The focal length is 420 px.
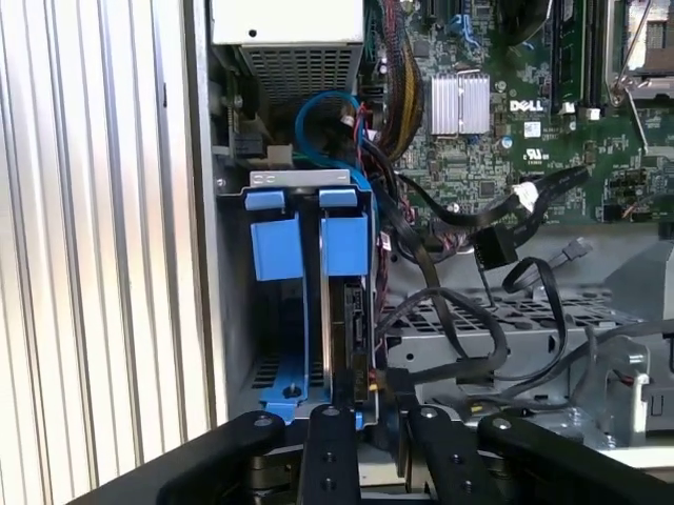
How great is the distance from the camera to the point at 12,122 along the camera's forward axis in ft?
1.064

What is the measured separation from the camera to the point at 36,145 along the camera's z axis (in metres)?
0.327

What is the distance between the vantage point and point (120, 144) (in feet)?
1.086

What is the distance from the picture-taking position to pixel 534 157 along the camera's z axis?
1.056 feet

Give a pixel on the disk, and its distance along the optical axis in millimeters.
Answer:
(349, 325), 196 millimeters

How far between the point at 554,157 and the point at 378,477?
0.270 m

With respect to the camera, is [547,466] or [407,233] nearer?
[547,466]

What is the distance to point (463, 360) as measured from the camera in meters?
0.254

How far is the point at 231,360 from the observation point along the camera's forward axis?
216 mm

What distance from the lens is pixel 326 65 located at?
19.3cm

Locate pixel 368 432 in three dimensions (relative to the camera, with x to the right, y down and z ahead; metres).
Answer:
(0.015, 0.085, 0.201)

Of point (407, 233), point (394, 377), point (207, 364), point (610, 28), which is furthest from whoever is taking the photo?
point (610, 28)

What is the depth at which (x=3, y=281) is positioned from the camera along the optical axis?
33.7cm

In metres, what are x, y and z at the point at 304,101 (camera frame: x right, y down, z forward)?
(-0.020, -0.093, 0.247)

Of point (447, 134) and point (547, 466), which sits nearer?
point (547, 466)

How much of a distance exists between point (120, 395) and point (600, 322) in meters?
0.374

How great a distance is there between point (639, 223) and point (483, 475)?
0.340 m

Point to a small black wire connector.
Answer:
(393, 387)

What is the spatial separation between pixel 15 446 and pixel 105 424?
0.078m
